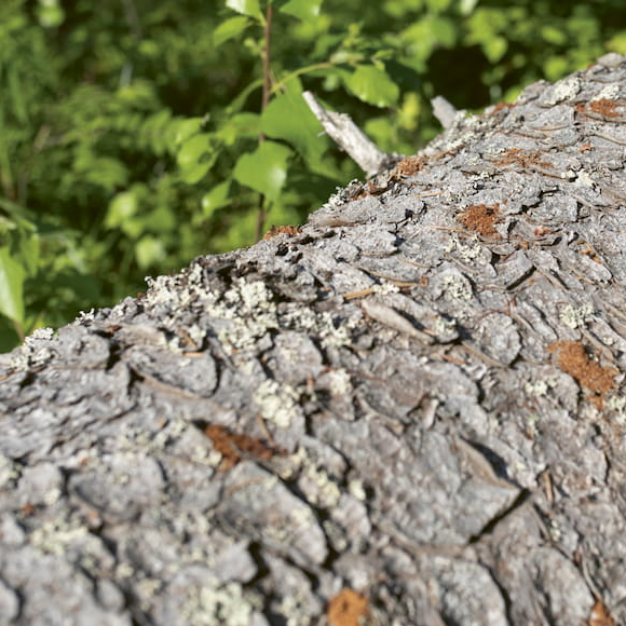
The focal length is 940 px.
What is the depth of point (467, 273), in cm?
36.0
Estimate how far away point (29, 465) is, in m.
0.285
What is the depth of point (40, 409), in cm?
30.3
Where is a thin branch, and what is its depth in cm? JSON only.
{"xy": [350, 138], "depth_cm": 54.8}
